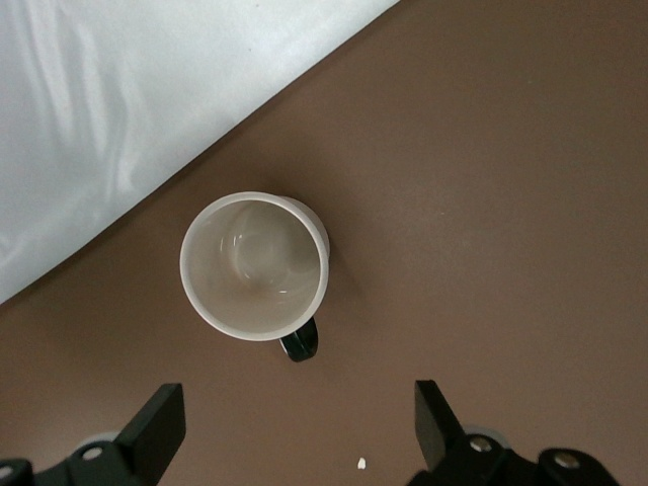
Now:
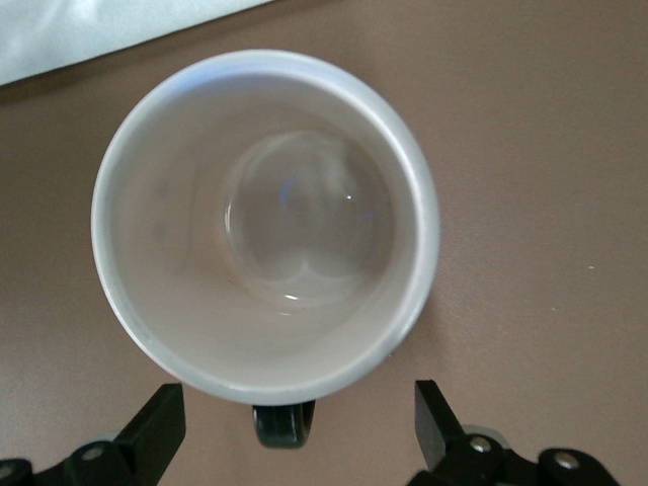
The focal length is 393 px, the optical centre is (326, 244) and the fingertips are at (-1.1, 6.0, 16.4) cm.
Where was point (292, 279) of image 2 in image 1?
[284, 281]
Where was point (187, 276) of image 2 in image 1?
[230, 299]
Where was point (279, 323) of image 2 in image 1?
[283, 304]
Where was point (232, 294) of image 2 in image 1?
[255, 300]
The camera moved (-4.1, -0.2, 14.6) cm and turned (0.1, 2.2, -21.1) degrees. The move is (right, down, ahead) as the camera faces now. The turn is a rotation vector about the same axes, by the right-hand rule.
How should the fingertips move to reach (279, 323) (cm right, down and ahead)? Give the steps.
In image 1: (283, 304)
Lens distortion: small
Corrected for the turn = (283, 304) rotated by (-0.1, -2.2, 21.1) degrees = (249, 283)
Parallax in y = 283 − 323 = -40 px
Pixels from centre = 283 − 244 = 39 px
Depth = (focal length × move down − pixels from centre × move ahead) / parallax = (393 × (-0.2) − 39 × 14.6) / (-40) = (-78.6 − 569.4) / (-40) = -648 / (-40) = 16.2 cm
Right of the camera = (x − centre x) × depth / focal length = (279 − 326) × 16.2 / 393 = -1.9 cm
Down from the camera = (y − centre y) × depth / focal length = (323 − 244) × 16.2 / 393 = 3.3 cm
Offset = (right, down, depth) − fingertips = (-1.9, 3.3, 16.2) − (-1.1, 6.0, 16.4) = (-0.8, -2.7, -0.2) cm
Is that point where the fingertips would close? no
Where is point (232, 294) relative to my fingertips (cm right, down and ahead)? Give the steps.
In image 1: (255, 300)
Lens distortion: small
Corrected for the turn = (255, 300) rotated by (-0.1, -2.2, 21.1) degrees = (224, 269)
Parallax in y = 269 − 294 = -25 px
Pixels from centre = 269 − 244 = 25 px
Depth = (focal length × move down − pixels from centre × move ahead) / parallax = (393 × (-0.2) − 25 × 14.6) / (-25) = (-78.6 − 365) / (-25) = -443.6 / (-25) = 17.7 cm
Right of the camera = (x − centre x) × depth / focal length = (232 − 326) × 17.7 / 393 = -4.2 cm
Down from the camera = (y − centre y) × depth / focal length = (294 − 244) × 17.7 / 393 = 2.3 cm
Offset = (right, down, depth) − fingertips = (-4.2, 2.3, 17.7) − (-1.1, 6.0, 16.4) = (-3.1, -3.7, 1.3) cm
Is that point where the fingertips would close? no
